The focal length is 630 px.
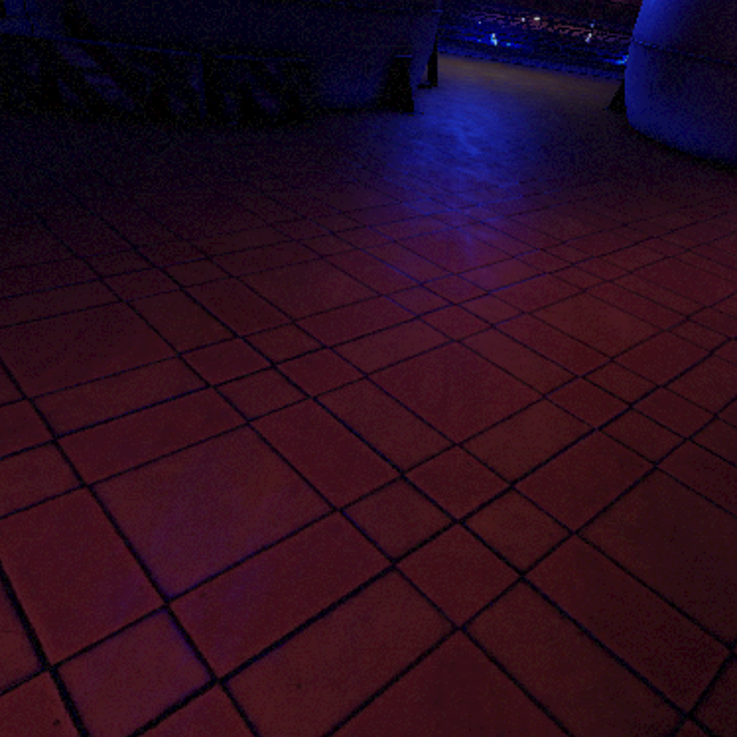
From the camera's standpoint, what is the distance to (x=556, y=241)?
6868 millimetres

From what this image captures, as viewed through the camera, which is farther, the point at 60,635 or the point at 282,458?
the point at 282,458

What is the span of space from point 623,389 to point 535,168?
6.03 m

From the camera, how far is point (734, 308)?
576 centimetres

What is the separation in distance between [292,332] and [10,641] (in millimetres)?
2618

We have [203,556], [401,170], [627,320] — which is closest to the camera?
[203,556]

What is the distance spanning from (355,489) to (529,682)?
1.31 metres

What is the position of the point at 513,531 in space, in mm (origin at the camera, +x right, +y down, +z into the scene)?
(768, 847, 3249)

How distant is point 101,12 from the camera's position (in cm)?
1033

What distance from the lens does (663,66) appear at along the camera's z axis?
1145 cm

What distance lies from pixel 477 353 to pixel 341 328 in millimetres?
1058

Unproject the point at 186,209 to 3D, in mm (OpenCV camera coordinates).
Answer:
(-1801, -1620, 6671)

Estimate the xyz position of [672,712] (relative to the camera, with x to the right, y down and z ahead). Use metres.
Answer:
(1.25, 1.40, 2.47)

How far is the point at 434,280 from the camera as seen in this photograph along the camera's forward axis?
5733mm

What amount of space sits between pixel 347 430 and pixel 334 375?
0.59 m

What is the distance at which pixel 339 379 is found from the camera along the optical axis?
14.2ft

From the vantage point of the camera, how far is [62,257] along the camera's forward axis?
5538mm

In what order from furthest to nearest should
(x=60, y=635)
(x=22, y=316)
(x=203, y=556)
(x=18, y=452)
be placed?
(x=22, y=316) > (x=18, y=452) > (x=203, y=556) > (x=60, y=635)

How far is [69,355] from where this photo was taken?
14.3ft

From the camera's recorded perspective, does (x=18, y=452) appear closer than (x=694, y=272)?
Yes

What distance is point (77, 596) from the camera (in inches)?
113

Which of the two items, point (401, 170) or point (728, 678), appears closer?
point (728, 678)

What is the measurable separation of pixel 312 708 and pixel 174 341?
279cm
